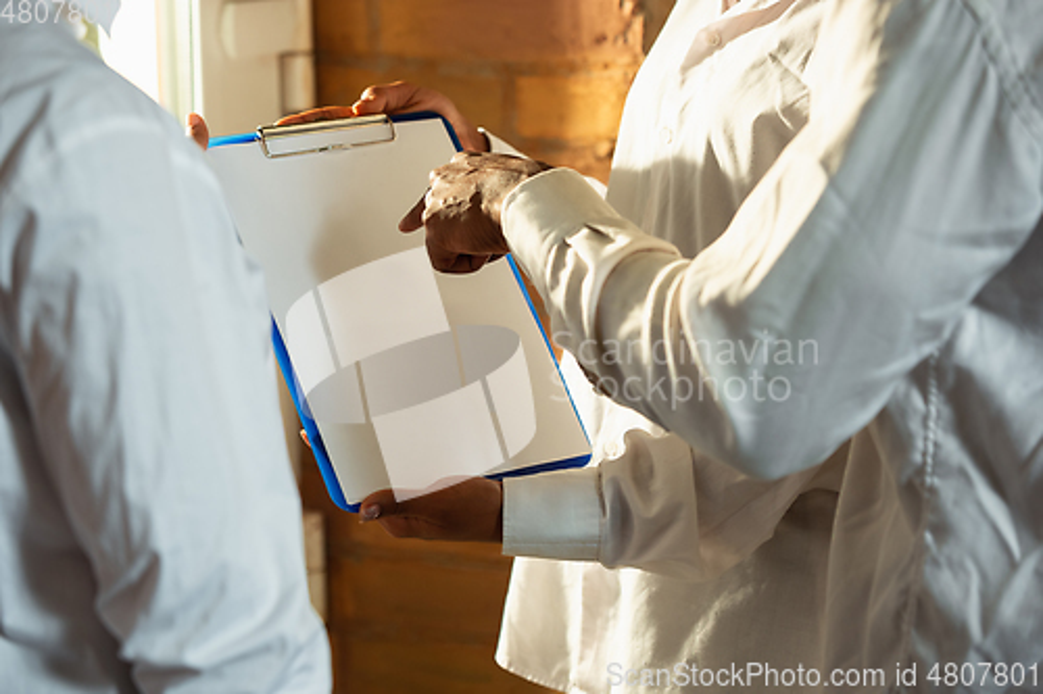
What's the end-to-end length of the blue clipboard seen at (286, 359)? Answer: Maybe 327mm.
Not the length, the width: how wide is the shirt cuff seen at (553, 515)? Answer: Something like 68mm.
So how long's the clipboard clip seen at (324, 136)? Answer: Estimated 110mm.
